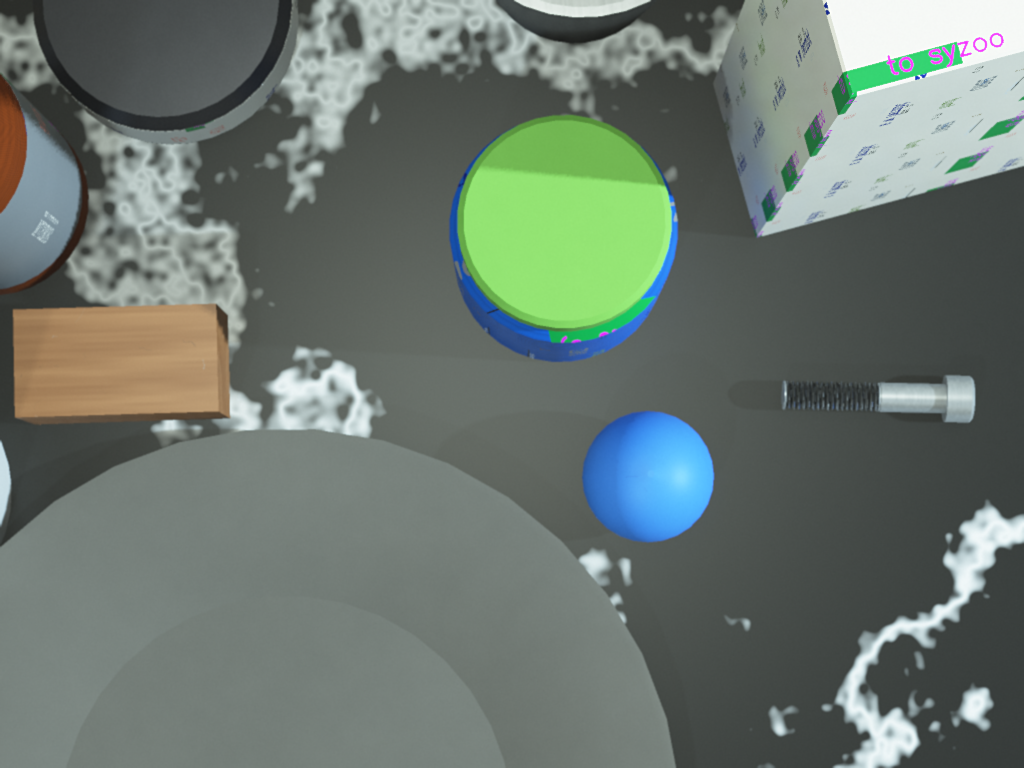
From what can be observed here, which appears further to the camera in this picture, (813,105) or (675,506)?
(675,506)

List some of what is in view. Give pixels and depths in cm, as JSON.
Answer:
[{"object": "ball", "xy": [647, 476], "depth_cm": 88.8}, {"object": "jar", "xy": [562, 237], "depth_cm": 83.9}]

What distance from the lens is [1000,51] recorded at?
672 mm

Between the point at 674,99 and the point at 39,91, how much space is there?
21.4 centimetres

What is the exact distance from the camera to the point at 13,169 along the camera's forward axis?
2.644ft

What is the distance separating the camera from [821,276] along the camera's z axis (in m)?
0.936

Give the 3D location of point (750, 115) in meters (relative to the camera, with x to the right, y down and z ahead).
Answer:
(0.074, -0.083, 0.865)

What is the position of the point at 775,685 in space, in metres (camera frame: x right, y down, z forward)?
(0.088, 0.100, 0.926)

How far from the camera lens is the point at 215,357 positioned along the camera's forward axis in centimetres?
89.7

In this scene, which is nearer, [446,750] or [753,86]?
[753,86]

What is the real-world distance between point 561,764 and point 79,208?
0.795 ft

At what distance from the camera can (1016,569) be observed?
3.046 ft

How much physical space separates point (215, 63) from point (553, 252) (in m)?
0.143

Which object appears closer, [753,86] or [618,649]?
[753,86]

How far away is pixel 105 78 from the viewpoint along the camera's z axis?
2.972ft

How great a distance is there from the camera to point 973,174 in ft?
3.026

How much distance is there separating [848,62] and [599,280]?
18.1 centimetres

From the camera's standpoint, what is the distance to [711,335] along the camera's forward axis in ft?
3.066
